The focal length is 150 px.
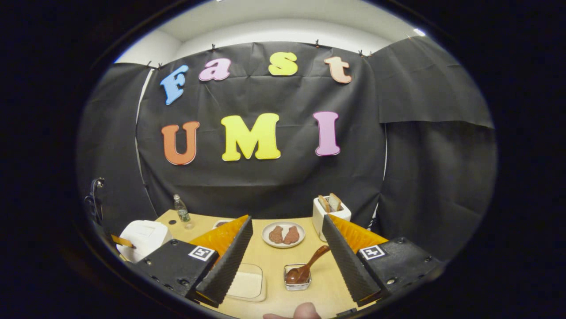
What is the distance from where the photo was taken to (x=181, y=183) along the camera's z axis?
0.796 metres

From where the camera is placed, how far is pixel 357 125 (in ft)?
2.803

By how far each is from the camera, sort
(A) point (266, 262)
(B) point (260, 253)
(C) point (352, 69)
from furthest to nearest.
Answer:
(C) point (352, 69)
(B) point (260, 253)
(A) point (266, 262)

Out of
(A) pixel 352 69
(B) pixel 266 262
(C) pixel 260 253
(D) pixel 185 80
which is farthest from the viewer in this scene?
(A) pixel 352 69

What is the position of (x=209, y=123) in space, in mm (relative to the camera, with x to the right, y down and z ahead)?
(-484, -282, 793)

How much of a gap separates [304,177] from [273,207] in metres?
0.301

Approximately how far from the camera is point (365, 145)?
872mm

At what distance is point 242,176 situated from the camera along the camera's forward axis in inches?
33.61

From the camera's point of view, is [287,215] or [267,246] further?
[287,215]

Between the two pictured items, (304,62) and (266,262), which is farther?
(304,62)

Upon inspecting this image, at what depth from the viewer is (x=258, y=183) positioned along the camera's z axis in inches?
34.02

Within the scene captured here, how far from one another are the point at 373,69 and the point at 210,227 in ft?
5.752

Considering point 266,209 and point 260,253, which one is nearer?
point 260,253

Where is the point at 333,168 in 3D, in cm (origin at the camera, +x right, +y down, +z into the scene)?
(32.2, 4.2, 88.6)

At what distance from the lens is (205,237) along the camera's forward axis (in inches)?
3.38

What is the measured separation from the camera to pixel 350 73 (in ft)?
2.599

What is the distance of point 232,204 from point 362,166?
0.937m

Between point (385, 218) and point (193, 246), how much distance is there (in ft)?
3.886

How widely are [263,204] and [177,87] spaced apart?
1157 mm

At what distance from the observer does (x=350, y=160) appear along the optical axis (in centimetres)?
88.5

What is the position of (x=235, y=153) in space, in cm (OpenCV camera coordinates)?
(-30.1, -5.9, 84.3)

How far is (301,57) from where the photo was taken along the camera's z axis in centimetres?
76.5

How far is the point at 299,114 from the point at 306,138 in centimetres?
18.0
